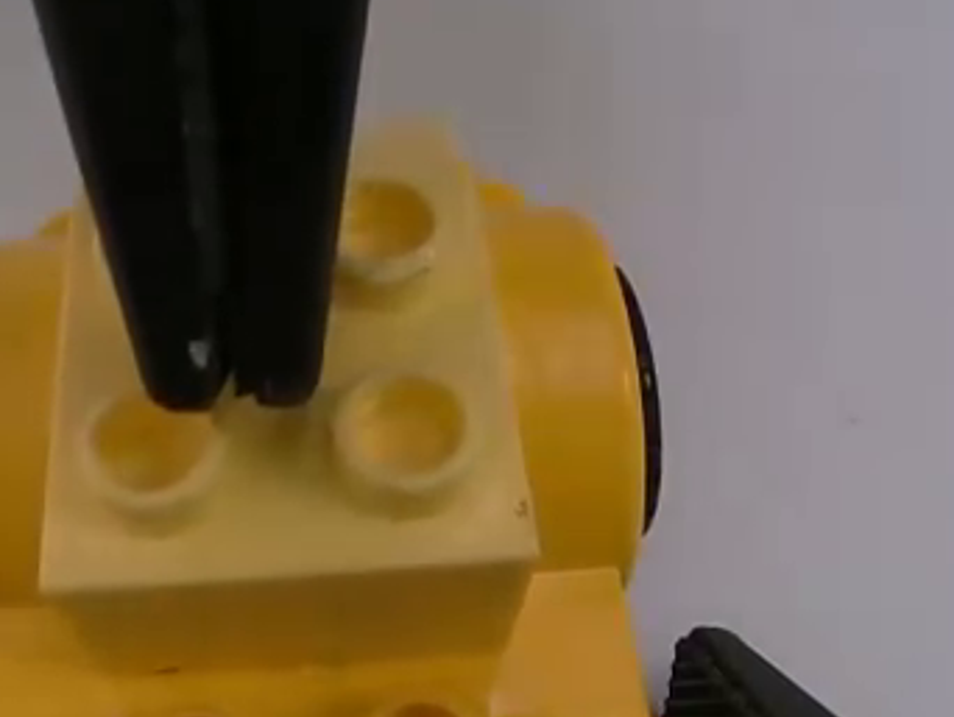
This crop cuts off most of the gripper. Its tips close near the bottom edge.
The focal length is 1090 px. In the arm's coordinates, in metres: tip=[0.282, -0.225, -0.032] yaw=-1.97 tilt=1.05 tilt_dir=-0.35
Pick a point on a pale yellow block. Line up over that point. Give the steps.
Pale yellow block: pixel (285, 559)
Spot straight below the gripper: (330, 701)
Gap right in the picture ≈ -0.001 m
Gap up in the picture ≈ 0.003 m
Picture right, in the arm's axes = (cos(yaw), sin(yaw)) = (cos(-1.97), sin(-1.97)) = (-0.389, -0.921)
Picture up, in the arm's axes = (-sin(yaw), cos(yaw)) = (0.921, -0.389)
Move = gap right · picture right + gap up · picture up = -0.001 · (-0.389, -0.921) + 0.003 · (0.921, -0.389) = (0.003, 0.000) m
New position = tip + move = (0.282, -0.225) + (0.003, 0.000) = (0.285, -0.225) m
Length of the move = √(0.003² + 0.000²) = 0.003 m
Lined up before moving (within 0.02 m)? 0.003 < 0.02, so yes
